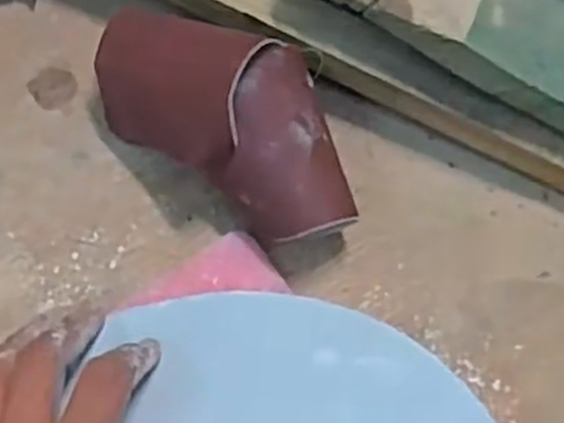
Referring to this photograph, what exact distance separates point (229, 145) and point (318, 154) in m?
0.05

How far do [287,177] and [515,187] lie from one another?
144 mm

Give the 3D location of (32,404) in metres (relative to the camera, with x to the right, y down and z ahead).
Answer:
(-0.101, 0.078, 0.350)

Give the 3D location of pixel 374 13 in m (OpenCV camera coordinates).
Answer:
(0.048, -0.103, 0.444)

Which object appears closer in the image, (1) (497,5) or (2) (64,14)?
(1) (497,5)

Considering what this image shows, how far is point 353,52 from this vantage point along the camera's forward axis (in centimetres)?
47.6

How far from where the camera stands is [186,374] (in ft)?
1.30

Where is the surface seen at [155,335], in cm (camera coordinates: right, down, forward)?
(-5.9, 5.8, 40.3)

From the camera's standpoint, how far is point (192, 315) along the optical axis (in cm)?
41.1

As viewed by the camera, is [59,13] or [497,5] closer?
[497,5]

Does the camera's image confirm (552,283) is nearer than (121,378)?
No

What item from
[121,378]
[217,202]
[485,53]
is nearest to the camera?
[121,378]

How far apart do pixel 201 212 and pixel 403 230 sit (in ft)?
0.37

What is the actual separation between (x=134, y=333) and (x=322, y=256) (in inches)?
4.78

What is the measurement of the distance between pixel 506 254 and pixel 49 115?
273 millimetres

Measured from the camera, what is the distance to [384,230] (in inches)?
18.96

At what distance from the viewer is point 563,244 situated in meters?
0.48

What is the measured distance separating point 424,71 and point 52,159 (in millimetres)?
216

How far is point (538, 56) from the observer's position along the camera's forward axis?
1.437ft

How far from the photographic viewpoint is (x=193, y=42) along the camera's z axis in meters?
0.43

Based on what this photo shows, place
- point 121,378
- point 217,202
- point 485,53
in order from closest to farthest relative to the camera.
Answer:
1. point 121,378
2. point 485,53
3. point 217,202

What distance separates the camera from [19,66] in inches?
20.05

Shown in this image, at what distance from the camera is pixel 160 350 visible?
400 millimetres
